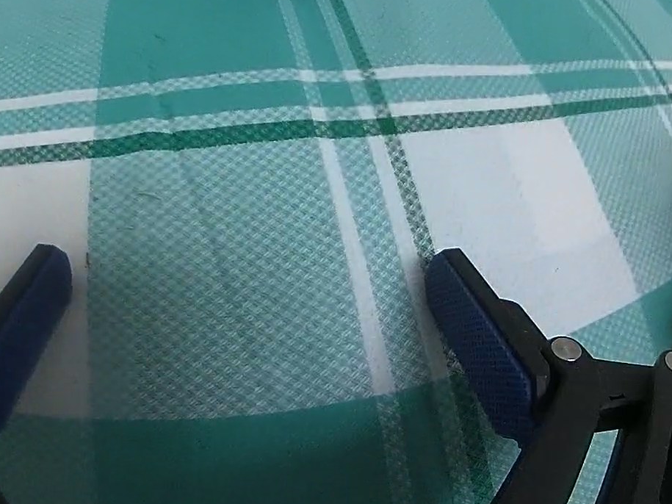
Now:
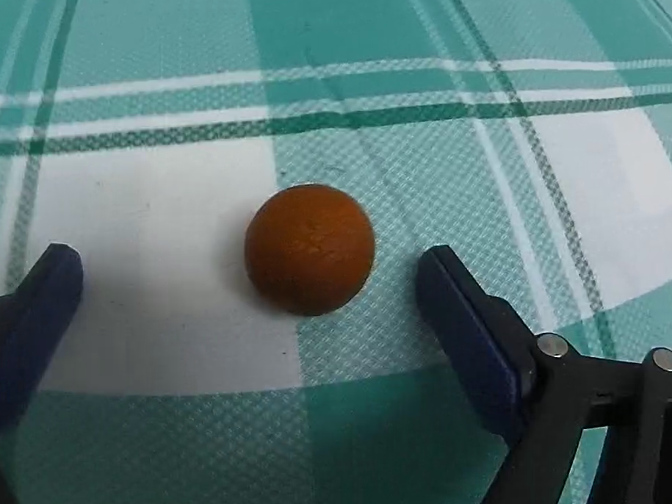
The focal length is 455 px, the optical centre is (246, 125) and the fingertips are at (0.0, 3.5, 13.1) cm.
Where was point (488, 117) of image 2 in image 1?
[343, 137]
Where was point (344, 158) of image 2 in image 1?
[158, 183]
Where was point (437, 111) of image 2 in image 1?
[276, 130]
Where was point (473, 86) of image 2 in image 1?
[331, 99]
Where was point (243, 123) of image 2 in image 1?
[68, 144]
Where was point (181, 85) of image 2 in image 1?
[23, 105]
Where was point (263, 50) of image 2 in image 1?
[105, 66]
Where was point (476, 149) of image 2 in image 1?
[317, 174]
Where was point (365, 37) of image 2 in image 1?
[217, 48]
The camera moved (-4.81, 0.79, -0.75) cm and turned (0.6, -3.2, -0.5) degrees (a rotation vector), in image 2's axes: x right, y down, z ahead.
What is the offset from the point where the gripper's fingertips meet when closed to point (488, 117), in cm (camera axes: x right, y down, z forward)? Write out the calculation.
In image 1: (343, 137)
Lens distortion: too large to triangulate
Estimated depth ≈ 14.6 cm
Right of the camera ≈ 8.7 cm
Down from the camera ≈ -0.3 cm
From the fingertips = (right, down, depth) - fingertips = (8.7, -0.3, 14.6) - (0.0, 3.5, 13.1) = (8.7, -3.8, 1.5) cm
Would closing now pinch that exact spot? no
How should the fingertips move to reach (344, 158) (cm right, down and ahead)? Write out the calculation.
In image 1: (158, 183)
Lens distortion: small
Corrected for the turn = (158, 183) rotated by (-0.6, 3.2, 0.5) degrees = (183, 187)
Disparity in x = 183 - 344 = -161 px
Pixels from centre = 183 - 246 = -63 px
Depth = (focal length * move right - pixels from centre * move ahead) / disparity = (455 * (-4.81) - (-63) * (-0.75)) / (-161) = (-2188.55 - 47.25) / (-161) = -2235.8 / (-161) = 13.9 cm
Right of the camera = (x - centre x) * depth / focal length = (344 - 246) * 13.9 / 455 = 3.0 cm
Down from the camera = (y - centre y) * depth / focal length = (158 - 125) * 13.9 / 455 = 1.0 cm
From the fingertips = (right, down, depth) - fingertips = (3.0, 1.0, 13.9) - (0.0, 3.5, 13.1) = (3.0, -2.5, 0.8) cm
Would closing now pinch that exact spot? no
